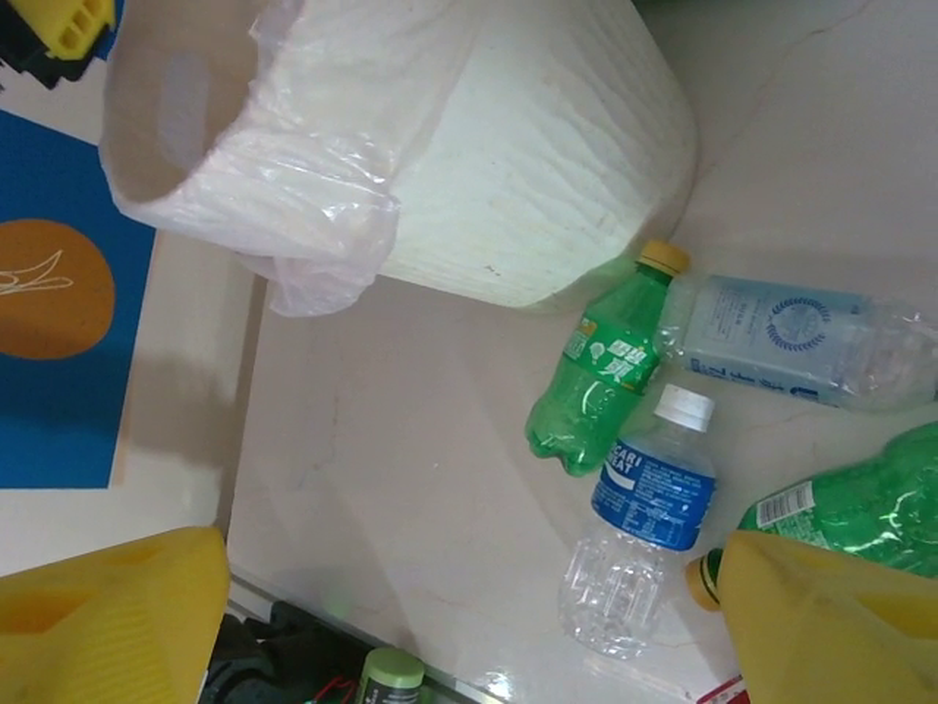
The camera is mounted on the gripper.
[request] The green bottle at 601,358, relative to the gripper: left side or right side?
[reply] right
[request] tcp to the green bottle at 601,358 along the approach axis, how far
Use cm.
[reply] 25.0 centimetres
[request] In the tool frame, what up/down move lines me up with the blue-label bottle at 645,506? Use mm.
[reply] down: 149 millimetres
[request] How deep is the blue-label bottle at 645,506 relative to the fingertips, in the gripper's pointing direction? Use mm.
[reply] 180 millimetres
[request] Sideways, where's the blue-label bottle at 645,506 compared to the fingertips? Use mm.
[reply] right: 97 millimetres
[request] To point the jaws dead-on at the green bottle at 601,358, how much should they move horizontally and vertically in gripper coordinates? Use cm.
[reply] right: 8.0 centimetres, then down: 9.3 centimetres
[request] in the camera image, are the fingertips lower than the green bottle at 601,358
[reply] yes
